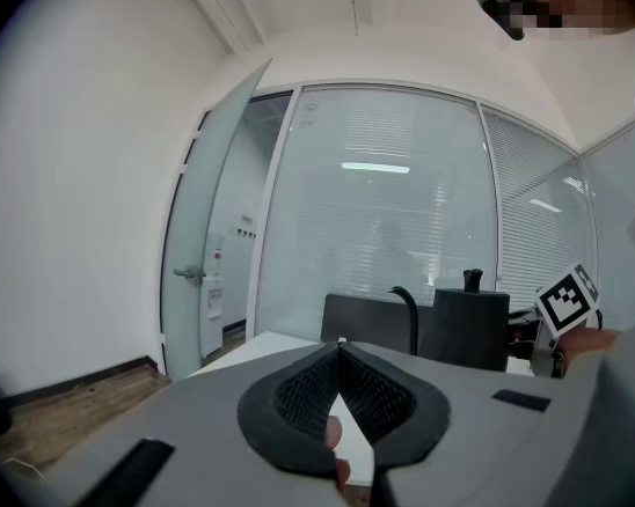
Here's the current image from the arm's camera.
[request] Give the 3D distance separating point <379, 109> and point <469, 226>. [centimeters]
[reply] Approximately 86.7 centimeters
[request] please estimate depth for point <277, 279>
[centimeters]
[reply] Approximately 91.0 centimeters
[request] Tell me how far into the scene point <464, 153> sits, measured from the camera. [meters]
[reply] Approximately 0.711 meters
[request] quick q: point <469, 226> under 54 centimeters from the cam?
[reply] No
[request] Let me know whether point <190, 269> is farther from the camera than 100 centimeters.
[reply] No
